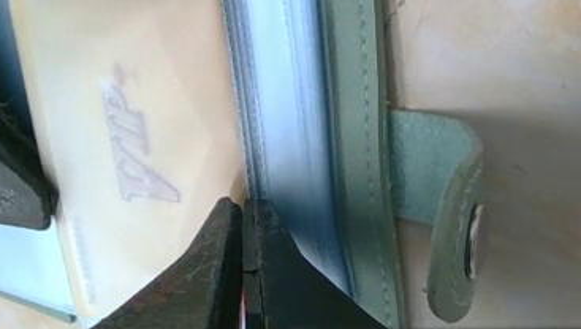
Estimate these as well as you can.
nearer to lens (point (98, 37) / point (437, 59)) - Point (437, 59).
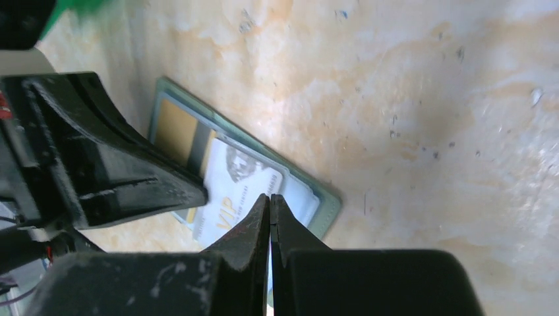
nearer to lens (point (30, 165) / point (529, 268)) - Point (529, 268).
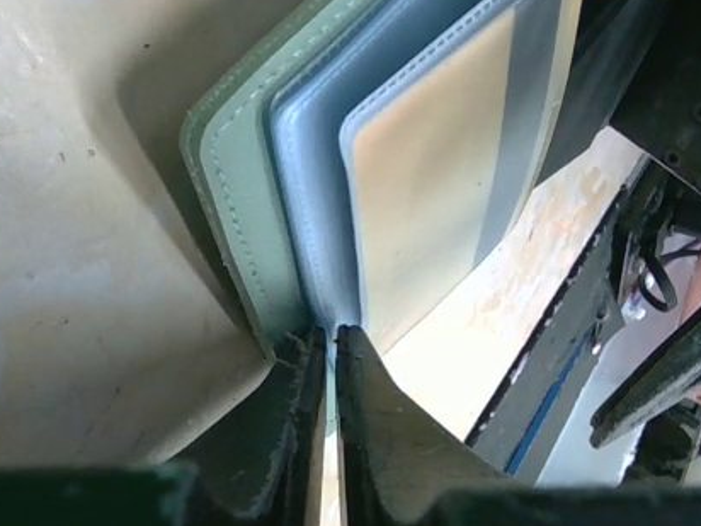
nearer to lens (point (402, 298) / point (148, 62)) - Point (148, 62).
